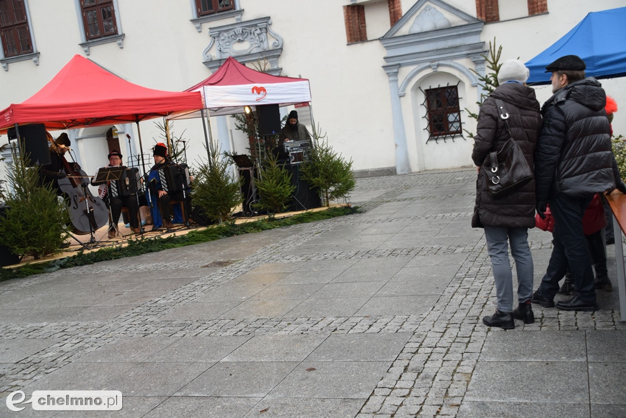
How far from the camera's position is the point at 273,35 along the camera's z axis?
825 inches

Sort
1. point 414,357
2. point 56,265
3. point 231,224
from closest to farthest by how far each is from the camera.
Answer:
1. point 414,357
2. point 56,265
3. point 231,224

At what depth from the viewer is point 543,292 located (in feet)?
17.3

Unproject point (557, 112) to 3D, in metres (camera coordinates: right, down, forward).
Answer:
(1.75, -0.69, 4.89)

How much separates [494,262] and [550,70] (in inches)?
59.8

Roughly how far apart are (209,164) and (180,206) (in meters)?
1.23

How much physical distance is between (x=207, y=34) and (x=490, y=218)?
18542mm

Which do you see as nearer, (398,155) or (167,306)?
(167,306)

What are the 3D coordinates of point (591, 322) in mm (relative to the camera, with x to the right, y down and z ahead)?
(1923, 785, 4738)

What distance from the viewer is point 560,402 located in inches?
140

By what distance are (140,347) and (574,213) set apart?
3.45 m

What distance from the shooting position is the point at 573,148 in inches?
192

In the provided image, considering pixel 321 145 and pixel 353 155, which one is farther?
pixel 353 155

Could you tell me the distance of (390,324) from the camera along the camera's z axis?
207 inches

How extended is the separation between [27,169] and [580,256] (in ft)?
25.9

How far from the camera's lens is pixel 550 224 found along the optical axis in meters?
5.51

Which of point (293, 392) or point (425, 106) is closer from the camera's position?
point (293, 392)

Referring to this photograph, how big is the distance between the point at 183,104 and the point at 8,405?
7.48 metres

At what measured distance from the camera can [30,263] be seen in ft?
31.9

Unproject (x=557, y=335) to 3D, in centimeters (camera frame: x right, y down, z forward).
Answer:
(163, 84, 458)

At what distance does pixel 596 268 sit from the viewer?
18.2 feet

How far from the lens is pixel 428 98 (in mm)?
19891

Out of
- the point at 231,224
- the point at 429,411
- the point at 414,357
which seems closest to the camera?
the point at 429,411
